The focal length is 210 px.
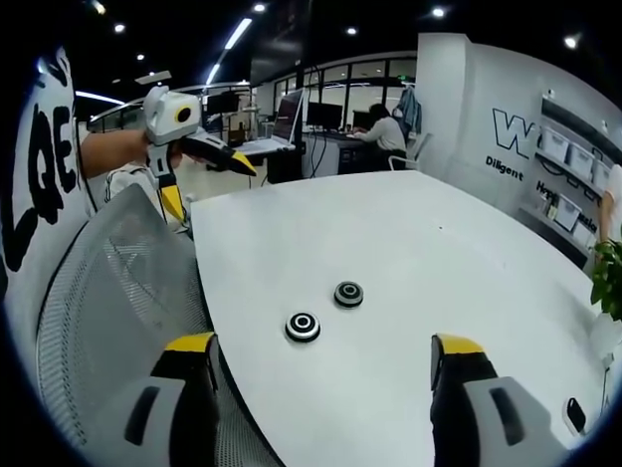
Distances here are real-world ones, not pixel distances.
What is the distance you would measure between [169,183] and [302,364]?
11.81 inches

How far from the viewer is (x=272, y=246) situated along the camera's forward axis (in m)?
0.42

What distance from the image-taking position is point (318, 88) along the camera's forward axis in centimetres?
399.7

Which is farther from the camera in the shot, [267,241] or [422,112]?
[422,112]

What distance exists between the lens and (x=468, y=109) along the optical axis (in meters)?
1.63

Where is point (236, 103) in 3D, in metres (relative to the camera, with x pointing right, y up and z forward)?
(-1.269, 2.191, 2.894)

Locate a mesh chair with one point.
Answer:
[120,272]

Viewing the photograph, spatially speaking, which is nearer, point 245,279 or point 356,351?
point 356,351

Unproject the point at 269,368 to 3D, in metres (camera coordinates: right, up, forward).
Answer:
(-0.051, -0.158, 0.208)

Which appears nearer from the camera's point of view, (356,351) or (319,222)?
(356,351)

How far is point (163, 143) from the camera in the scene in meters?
0.22

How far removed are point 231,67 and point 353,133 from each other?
367.2 cm

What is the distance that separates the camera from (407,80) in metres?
2.53

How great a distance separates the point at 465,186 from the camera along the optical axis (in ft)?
3.45

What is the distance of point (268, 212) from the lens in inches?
21.39

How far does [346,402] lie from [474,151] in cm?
273.8

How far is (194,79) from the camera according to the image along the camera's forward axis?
335.9 centimetres

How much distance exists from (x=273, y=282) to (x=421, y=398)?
0.28 meters

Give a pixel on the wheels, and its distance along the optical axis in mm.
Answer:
[302,328], 242 mm
